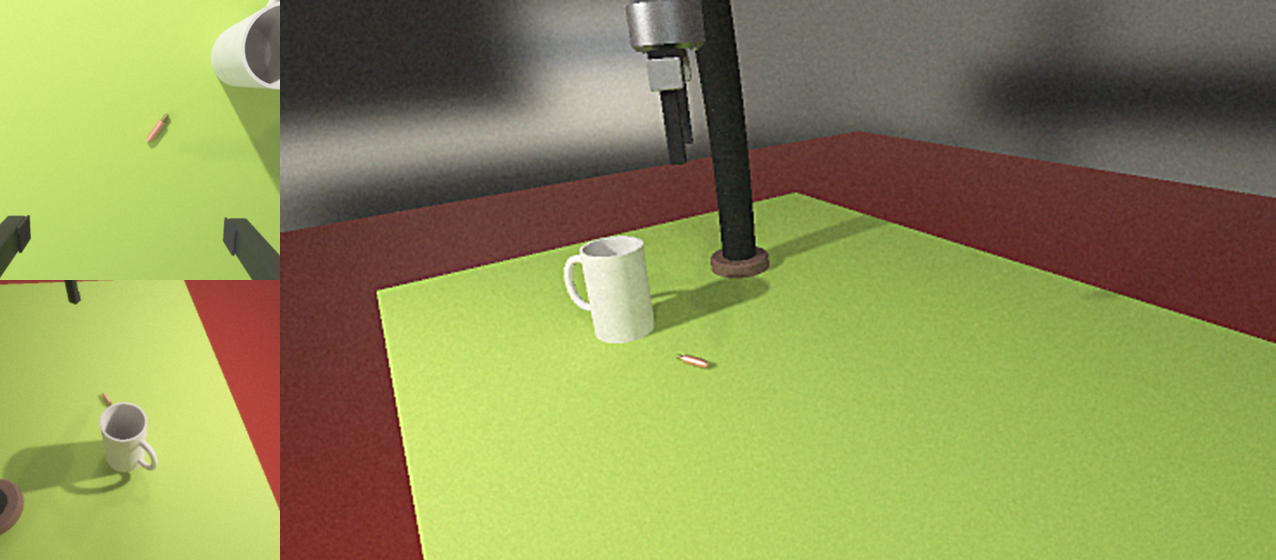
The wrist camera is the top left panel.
Query: The plug at (157, 128) is how far from pixel (94, 232)? Roughly is fine.
Result: 17 cm
Query: Estimate the distance from the camera to pixel (176, 42). Roughly is fine.
Result: 37 cm
Query: What's the depth to the plug at (157, 128)? Roughly is fine.
Result: 38 cm
Query: Give an estimate of the distance between pixel (224, 84) and the mug at (268, 48). Roughly is fine.
Result: 6 cm
Query: Checking: how far is the mug at (268, 48) from my camera right now? Roughly is fine.
Result: 36 cm
Query: What's the camera depth reading for pixel (25, 153)? Roughly is fine.
Result: 39 cm
Query: please estimate depth for pixel (94, 232)
Roughly is fine.
Result: 41 cm
